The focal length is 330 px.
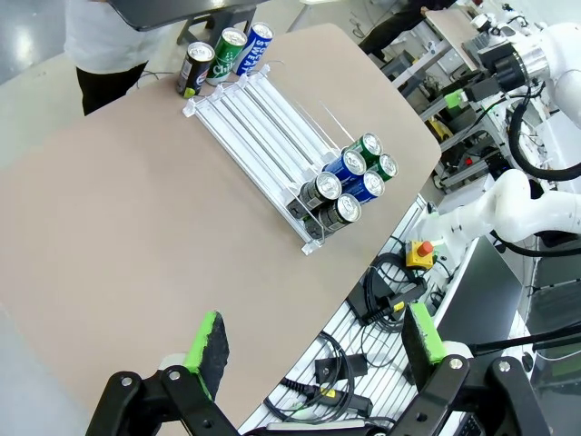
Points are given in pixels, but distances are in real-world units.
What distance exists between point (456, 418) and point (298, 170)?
881 mm

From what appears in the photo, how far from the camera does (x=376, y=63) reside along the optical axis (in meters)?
2.644

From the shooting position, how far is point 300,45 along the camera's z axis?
0.853 m

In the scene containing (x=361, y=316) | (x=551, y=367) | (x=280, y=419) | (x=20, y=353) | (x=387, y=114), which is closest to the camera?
(x=20, y=353)

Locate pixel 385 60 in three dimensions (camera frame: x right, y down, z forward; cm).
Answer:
(90.1, -153.2, 277.4)

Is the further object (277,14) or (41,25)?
(277,14)

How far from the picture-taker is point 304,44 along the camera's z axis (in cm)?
86.3

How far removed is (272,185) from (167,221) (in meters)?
0.220

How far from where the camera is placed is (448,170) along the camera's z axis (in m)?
2.627

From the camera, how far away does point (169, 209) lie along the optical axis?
539mm

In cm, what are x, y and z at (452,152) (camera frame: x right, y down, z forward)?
(145.9, -62.9, 267.0)

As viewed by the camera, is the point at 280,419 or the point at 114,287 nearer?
the point at 114,287

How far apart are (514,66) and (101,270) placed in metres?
0.758

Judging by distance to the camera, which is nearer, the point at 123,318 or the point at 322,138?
the point at 123,318

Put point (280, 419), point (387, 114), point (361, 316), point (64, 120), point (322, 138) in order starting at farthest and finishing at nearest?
point (64, 120) → point (387, 114) → point (361, 316) → point (322, 138) → point (280, 419)

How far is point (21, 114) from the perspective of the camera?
3.840ft

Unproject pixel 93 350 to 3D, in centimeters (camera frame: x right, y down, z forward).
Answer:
(-29.9, 19.4, 40.9)

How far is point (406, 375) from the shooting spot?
2.773 ft

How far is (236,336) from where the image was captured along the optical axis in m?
0.527

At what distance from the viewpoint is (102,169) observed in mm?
498

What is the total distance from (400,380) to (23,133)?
6.093 feet

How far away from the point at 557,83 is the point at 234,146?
650 mm

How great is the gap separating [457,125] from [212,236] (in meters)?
2.785
